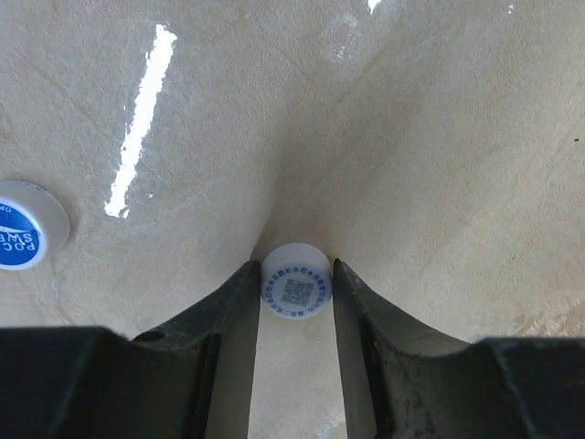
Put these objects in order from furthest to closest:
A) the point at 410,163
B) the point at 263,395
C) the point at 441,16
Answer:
1. the point at 263,395
2. the point at 410,163
3. the point at 441,16

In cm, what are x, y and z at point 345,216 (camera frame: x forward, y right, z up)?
(14.4, 1.9, 0.3)

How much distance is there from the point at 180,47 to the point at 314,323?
12.3cm

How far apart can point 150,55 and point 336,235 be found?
0.093 metres

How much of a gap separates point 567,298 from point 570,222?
4.2 centimetres

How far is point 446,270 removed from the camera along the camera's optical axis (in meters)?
0.158

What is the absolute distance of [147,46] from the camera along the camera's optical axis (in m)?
0.115

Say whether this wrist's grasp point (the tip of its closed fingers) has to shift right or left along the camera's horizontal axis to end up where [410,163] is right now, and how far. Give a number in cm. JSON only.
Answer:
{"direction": "right", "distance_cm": 4.4}

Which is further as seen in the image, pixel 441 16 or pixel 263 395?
pixel 263 395

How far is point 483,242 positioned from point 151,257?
0.140m

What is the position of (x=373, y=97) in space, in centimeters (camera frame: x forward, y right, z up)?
(12.6, 2.6, 4.5)

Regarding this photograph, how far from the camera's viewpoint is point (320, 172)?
136 millimetres

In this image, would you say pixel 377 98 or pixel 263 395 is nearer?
pixel 377 98

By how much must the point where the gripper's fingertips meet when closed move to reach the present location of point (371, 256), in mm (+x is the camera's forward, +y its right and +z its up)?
(4, 32, 4)

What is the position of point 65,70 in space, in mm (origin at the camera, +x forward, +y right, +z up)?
(116, -77, 50)

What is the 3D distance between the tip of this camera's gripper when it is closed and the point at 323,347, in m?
0.048

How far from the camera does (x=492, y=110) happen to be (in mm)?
130

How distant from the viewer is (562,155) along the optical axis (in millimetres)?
139

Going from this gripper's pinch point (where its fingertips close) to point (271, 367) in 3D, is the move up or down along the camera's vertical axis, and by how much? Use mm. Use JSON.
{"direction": "down", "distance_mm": 52}

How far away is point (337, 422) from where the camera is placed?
196 mm

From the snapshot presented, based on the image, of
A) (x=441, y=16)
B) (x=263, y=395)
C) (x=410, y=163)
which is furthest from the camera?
(x=263, y=395)

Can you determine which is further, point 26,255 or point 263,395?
point 263,395

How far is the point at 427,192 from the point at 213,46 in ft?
0.310

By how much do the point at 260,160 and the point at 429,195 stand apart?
6.8cm

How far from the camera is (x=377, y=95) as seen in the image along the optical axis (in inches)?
4.95

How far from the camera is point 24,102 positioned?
0.120 m

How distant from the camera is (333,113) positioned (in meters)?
0.127
